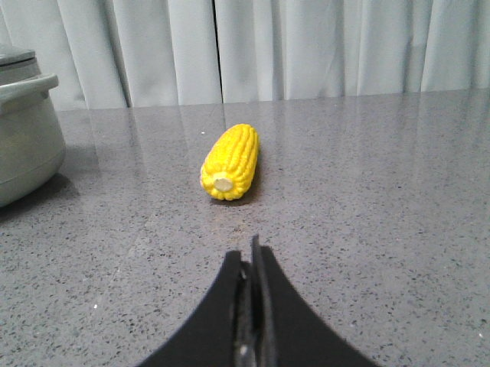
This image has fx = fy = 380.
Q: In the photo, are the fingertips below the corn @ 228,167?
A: Yes.
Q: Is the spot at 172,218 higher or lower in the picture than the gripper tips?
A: The spot at 172,218 is higher in the picture.
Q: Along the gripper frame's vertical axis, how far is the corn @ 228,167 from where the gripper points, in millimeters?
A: You'd move 44 mm down.
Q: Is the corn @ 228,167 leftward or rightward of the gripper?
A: Should be left.
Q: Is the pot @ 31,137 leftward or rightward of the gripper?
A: Should be left.
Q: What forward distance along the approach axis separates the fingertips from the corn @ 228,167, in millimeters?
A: The corn @ 228,167: 227 mm.
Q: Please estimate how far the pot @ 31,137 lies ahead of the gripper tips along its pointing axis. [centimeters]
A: Something like 26.4 cm.
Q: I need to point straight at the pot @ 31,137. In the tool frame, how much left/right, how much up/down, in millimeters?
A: The gripper should go 212 mm left and 26 mm down.
